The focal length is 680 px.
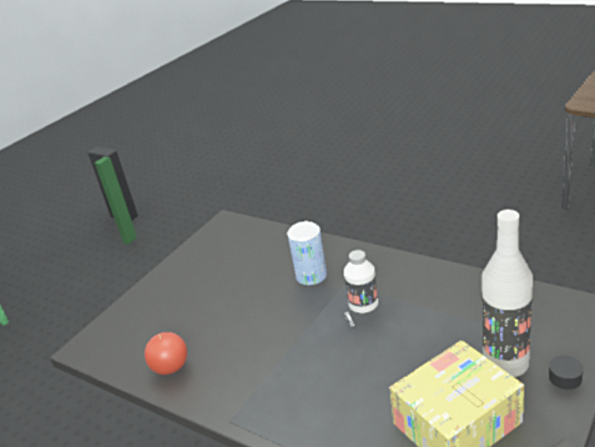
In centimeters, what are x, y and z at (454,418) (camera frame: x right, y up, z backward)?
(22.7, -28.2, -98.2)

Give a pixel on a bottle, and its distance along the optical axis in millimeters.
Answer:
(507, 301), 1049 millimeters

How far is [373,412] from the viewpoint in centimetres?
112.0

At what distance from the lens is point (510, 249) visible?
102.0 centimetres

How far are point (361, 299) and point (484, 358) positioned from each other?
0.30m

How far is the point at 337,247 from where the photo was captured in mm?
1525

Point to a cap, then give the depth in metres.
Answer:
(565, 372), 1.097 metres

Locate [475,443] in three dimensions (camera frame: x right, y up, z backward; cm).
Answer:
(26.4, -32.5, -100.4)

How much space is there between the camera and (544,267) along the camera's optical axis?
8.295ft

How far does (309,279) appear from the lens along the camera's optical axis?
1.41 m

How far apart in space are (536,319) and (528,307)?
0.20 metres

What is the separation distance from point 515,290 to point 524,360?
0.523 feet

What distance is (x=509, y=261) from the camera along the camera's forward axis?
102.9cm

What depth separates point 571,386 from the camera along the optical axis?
3.594ft

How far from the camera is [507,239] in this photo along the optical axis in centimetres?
101.2

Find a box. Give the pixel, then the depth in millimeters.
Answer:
(457, 406), 1000 millimeters
